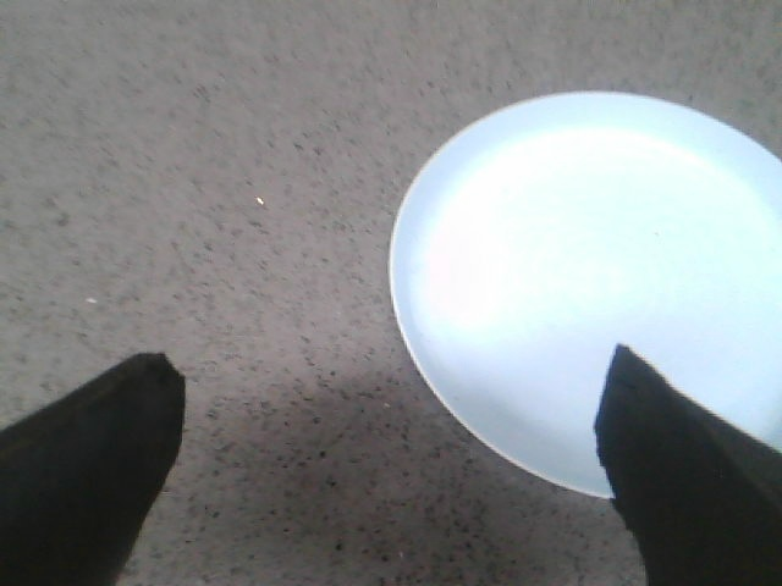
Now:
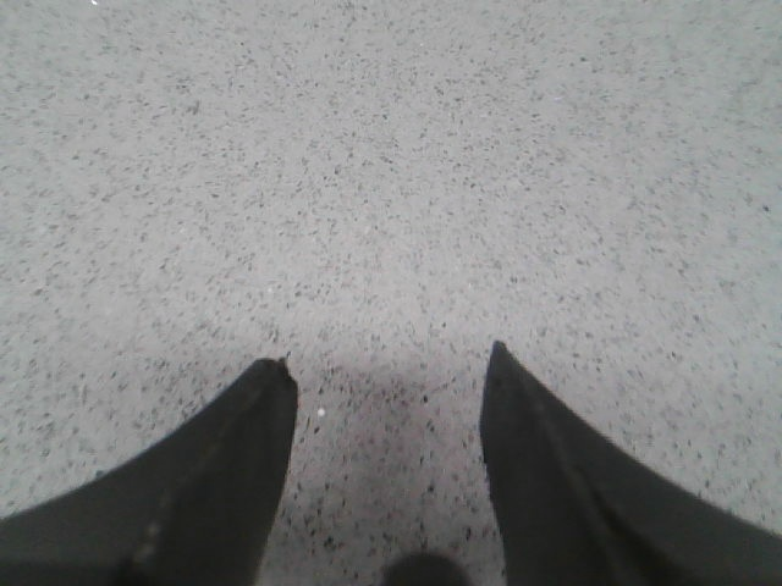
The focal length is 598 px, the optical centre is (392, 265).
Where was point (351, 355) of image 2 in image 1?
[246, 428]
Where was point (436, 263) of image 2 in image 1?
[318, 313]
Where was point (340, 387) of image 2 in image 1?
[239, 463]
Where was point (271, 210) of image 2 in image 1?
[148, 300]
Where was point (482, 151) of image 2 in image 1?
[348, 192]
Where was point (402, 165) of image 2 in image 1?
[272, 224]
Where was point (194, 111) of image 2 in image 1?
[60, 220]
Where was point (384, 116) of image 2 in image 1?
[247, 180]
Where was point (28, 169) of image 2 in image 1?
out of view
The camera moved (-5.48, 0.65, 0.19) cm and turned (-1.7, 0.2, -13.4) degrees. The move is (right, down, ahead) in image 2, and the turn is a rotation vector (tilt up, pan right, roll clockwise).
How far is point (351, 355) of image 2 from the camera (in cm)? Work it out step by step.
In image 1: (246, 428)
Lens distortion: small
With the camera's turn undone = (246, 428) rotated by (1.7, -0.2, 13.4) degrees = (213, 371)
Parallax in x = 213 - 351 = -138 px
Pixels from centre = 213 - 392 = -179 px
Depth = (focal length × move right - pixels from centre × move ahead) / parallax = (598 × (-5.48) - (-179) × 0.19) / (-138) = (-3277.04 - (-34.01)) / (-138) = -3243.03 / (-138) = 23.5 cm
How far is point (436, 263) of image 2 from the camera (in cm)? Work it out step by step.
In image 1: (318, 313)
Lens distortion: small
With the camera's turn undone = (318, 313) rotated by (1.7, -0.2, 13.4) degrees = (309, 277)
Parallax in x = 309 - 436 = -127 px
Pixels from centre = 309 - 392 = -83 px
Depth = (focal length × move right - pixels from centre × move ahead) / parallax = (598 × (-5.48) - (-83) × 0.19) / (-127) = (-3277.04 - (-15.77)) / (-127) = -3261.27 / (-127) = 25.7 cm
